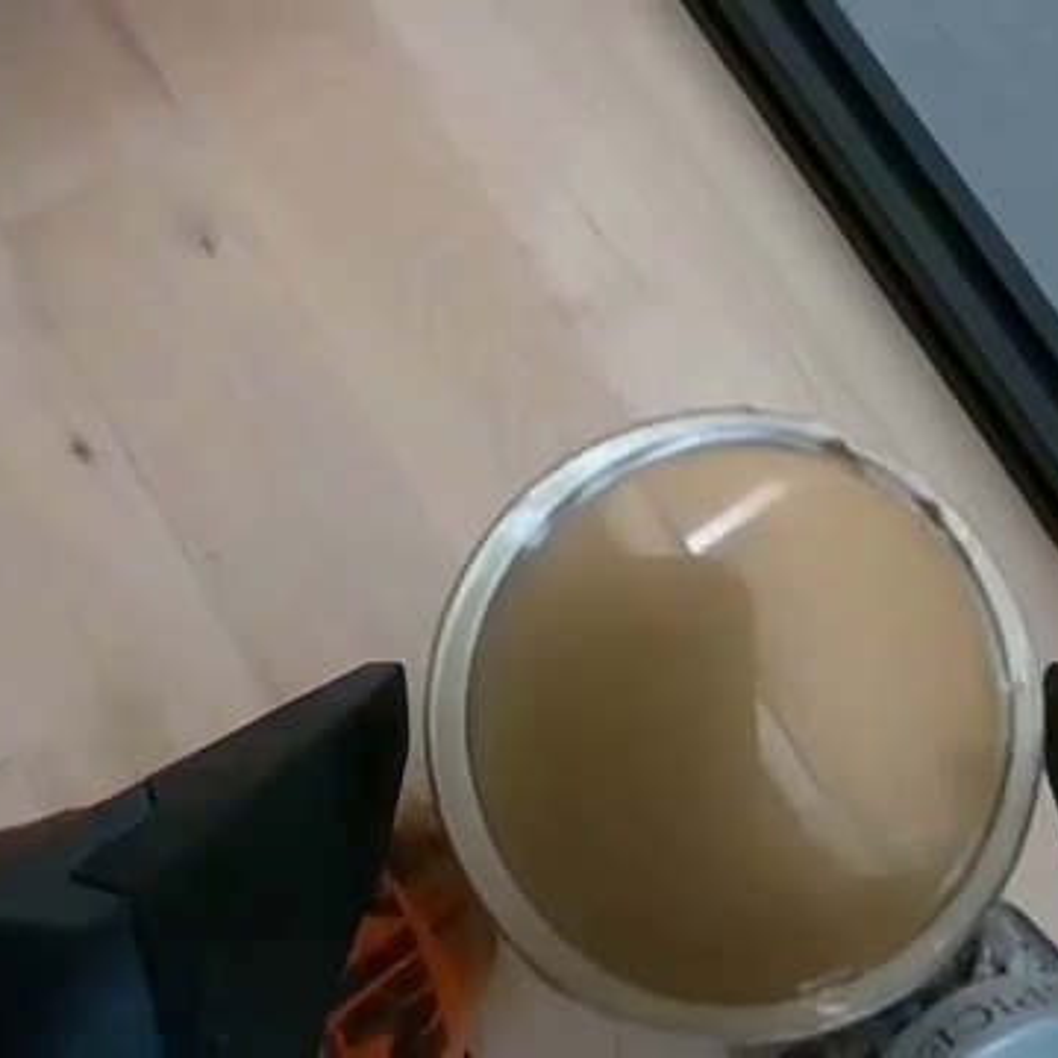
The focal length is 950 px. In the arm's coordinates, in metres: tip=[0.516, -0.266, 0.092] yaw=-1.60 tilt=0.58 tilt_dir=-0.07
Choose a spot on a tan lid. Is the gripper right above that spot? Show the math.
Tan lid: at (724, 706)
Where the gripper would land: (727, 693)
Offset right in the image: about -0.003 m
Offset up in the image: about -0.002 m
Image right, in the arm's axes = (cos(yaw), sin(yaw)) = (cos(-1.60), sin(-1.60)) = (-0.029, -1.000)
Image up, in the arm's axes = (-sin(yaw), cos(yaw)) = (1.000, -0.029)
Move = offset right * image right + offset up * image up = -0.003 * (-0.029, -1.000) + (-0.002) * (1.000, -0.029) = (-0.002, 0.003) m
New position = tip + move = (0.516, -0.266) + (-0.002, 0.003) = (0.514, -0.263) m
Length of the move = sqrt((-0.002)^2 + 0.003^2) = 0.004 m
Lined up (within 0.02 m)? 0.004 < 0.02, so yes
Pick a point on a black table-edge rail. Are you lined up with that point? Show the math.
Black table-edge rail: at (1015, 468)
Where the gripper would land: (727, 693)
Offset right in the image: about 0.074 m
Offset up in the image: about 0.052 m
Image right, in the arm's axes = (cos(yaw), sin(yaw)) = (cos(-1.60), sin(-1.60)) = (-0.029, -1.000)
Image up, in the arm's axes = (-sin(yaw), cos(yaw)) = (1.000, -0.029)
Move = offset right * image right + offset up * image up = 0.074 * (-0.029, -1.000) + 0.052 * (1.000, -0.029) = (0.050, -0.076) m
New position = tip + move = (0.516, -0.266) + (0.050, -0.076) = (0.566, -0.342) m
Length of the move = sqrt(0.050^2 + (-0.076)^2) = 0.091 m
Lined up (within 0.02 m)? 0.091 >= 0.02, so no
